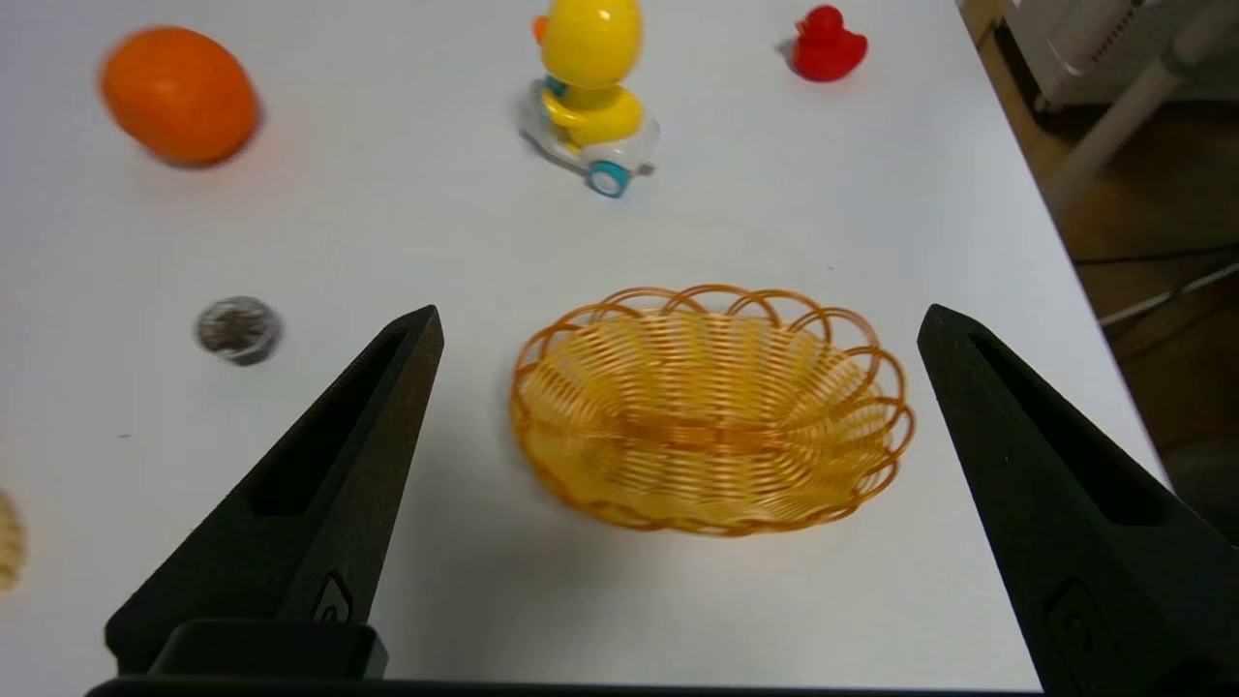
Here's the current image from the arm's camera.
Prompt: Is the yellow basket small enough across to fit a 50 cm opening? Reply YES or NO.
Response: YES

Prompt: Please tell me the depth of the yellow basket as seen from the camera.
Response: About 31.4 cm from the camera.

